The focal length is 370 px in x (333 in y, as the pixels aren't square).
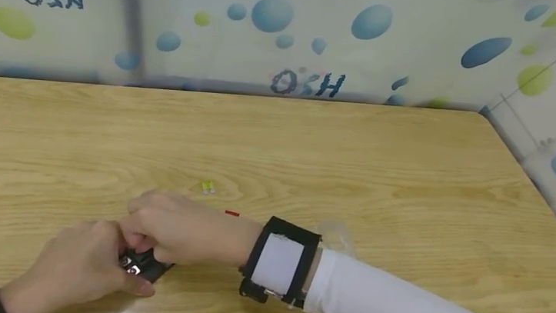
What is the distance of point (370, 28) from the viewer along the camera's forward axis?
57.0 centimetres

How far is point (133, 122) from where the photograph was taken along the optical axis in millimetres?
522

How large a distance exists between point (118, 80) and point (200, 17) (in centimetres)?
17.5

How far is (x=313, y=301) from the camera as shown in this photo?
1.060 feet

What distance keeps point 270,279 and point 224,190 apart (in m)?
0.201

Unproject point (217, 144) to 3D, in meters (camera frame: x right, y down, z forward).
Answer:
(-0.091, -0.019, 0.543)

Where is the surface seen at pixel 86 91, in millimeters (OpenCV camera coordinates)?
(-297, -112, 524)

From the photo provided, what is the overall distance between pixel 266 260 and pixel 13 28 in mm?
478

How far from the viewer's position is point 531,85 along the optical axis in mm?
689

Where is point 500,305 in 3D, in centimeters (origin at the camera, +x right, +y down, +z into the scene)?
(26.4, 19.9, 50.6)

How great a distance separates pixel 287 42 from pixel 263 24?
0.051 metres

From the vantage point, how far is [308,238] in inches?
13.79

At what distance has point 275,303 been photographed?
420 millimetres

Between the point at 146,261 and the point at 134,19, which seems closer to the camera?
the point at 146,261

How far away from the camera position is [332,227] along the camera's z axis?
19.65 inches

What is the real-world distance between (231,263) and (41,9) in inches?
17.03

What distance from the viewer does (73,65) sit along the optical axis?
1.682 feet

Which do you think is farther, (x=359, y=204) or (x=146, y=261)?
(x=359, y=204)

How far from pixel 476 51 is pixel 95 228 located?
58.8 cm

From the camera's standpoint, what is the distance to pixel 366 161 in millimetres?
603
